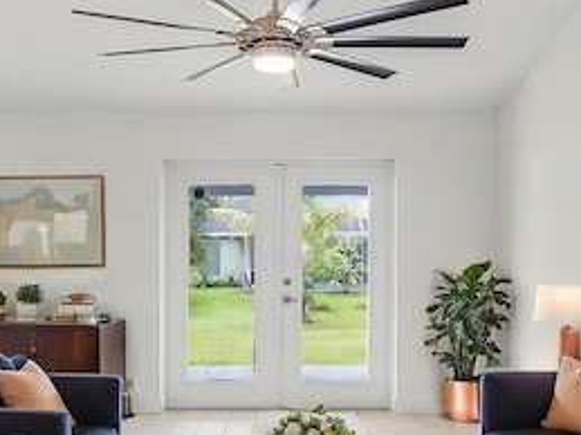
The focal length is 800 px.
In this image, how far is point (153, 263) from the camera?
21.3ft

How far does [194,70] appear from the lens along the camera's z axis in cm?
570

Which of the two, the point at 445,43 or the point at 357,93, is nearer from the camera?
the point at 445,43

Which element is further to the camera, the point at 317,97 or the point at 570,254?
the point at 317,97

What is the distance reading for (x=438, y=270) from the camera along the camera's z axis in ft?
21.6

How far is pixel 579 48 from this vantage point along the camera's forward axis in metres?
4.99

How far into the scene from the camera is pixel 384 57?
18.3 ft

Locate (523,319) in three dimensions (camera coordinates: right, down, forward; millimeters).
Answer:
(1736, 767, 6077)

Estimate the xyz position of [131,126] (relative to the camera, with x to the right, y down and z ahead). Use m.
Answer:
(-1.31, -0.74, 6.54)

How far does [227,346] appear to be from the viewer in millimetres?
6717

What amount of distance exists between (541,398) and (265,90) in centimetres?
311

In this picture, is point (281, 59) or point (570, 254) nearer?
point (281, 59)

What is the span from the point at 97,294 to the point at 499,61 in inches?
140

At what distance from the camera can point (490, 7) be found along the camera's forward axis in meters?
4.90

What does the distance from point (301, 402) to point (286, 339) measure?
0.55 m

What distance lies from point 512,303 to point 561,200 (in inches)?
50.0

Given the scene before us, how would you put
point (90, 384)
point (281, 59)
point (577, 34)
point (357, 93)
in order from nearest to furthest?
point (281, 59) → point (90, 384) → point (577, 34) → point (357, 93)

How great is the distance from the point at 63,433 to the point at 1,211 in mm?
3714

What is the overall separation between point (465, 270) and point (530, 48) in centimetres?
177

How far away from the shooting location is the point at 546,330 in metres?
5.56

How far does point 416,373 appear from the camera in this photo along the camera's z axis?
657 cm

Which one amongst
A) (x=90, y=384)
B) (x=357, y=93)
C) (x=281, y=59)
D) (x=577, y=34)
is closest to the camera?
(x=281, y=59)

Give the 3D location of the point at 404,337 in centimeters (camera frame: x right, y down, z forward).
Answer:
(92, 98, 657)
